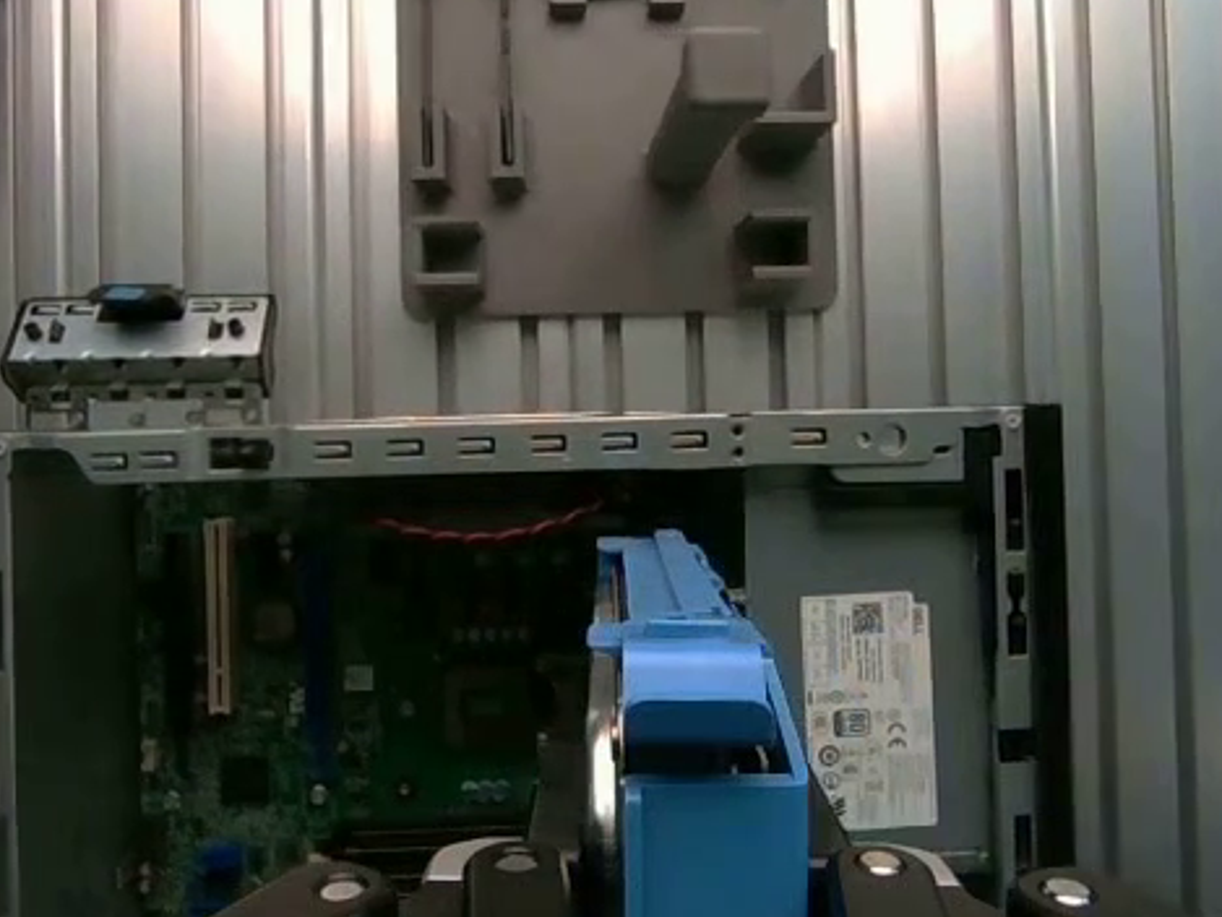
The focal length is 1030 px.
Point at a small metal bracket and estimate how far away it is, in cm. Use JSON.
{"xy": [126, 355], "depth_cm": 35.2}
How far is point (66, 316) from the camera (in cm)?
36.0
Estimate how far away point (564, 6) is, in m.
0.483
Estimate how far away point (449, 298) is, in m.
0.473
